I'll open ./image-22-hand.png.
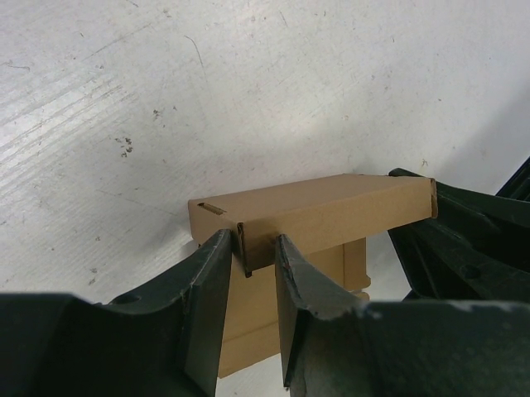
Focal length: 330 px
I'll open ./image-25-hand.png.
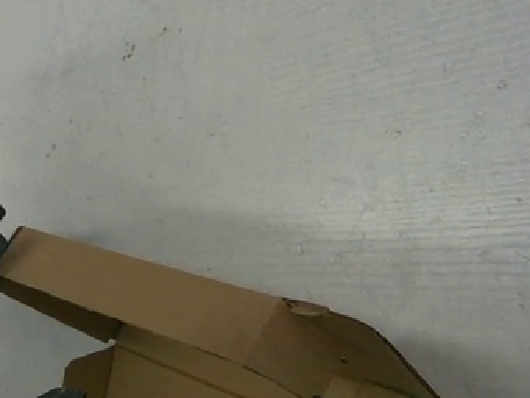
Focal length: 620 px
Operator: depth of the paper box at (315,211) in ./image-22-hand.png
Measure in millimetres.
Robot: 158
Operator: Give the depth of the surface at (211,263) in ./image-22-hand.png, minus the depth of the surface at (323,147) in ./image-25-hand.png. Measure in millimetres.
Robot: -162
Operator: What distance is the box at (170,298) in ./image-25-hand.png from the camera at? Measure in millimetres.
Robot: 191
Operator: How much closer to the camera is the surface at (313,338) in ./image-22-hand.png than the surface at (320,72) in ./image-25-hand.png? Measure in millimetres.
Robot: 225
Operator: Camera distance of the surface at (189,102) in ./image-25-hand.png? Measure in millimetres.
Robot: 307
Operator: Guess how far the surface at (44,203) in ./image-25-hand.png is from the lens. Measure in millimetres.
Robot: 352
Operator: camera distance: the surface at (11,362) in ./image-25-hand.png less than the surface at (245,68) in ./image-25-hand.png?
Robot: no
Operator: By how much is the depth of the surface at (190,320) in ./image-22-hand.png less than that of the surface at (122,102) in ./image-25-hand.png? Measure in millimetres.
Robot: 262
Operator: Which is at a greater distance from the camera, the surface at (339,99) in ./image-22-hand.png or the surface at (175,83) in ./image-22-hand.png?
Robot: surface at (339,99) in ./image-22-hand.png
